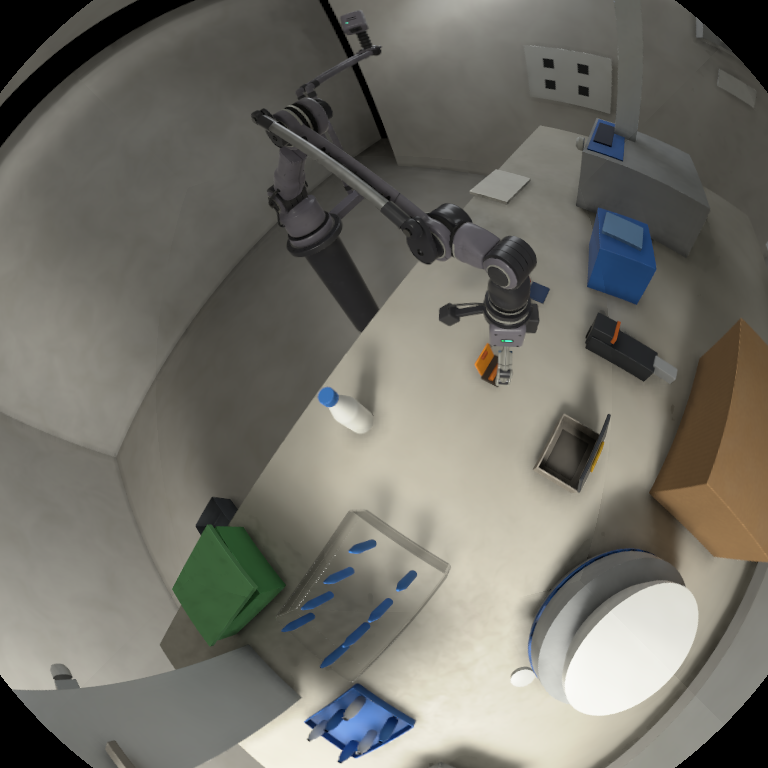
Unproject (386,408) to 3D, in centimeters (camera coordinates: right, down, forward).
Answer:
(0.5, 5.0, 59.3)

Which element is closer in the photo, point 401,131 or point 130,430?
point 401,131

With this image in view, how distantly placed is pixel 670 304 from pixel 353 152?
3.70 metres

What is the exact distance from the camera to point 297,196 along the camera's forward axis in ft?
1.87

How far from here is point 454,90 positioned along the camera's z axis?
1.32 m

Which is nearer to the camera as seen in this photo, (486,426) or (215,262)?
(486,426)

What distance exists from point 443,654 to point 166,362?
10.137ft

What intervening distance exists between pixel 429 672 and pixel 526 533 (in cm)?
33.5

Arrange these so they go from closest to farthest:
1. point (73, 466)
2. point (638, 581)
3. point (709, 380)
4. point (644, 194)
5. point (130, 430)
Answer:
point (638, 581) → point (709, 380) → point (644, 194) → point (73, 466) → point (130, 430)

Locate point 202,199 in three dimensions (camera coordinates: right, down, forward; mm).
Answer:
(-1632, -1659, 1882)

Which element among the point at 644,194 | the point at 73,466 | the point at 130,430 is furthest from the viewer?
the point at 130,430

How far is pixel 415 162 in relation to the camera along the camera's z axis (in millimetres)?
2251

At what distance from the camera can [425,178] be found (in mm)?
2164

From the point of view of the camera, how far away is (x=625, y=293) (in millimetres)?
487

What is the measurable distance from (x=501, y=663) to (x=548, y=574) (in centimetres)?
19.8

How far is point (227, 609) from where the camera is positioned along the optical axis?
40.7 centimetres

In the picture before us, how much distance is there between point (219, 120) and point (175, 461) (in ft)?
9.67

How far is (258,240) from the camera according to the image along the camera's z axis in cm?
258.0

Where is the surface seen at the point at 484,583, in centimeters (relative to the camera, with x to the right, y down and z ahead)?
(17.6, 35.0, 40.5)

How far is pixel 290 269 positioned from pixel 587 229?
2.10 meters

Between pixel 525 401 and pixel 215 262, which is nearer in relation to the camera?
pixel 525 401

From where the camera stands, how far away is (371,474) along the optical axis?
549mm

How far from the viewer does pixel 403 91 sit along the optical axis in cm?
151.6
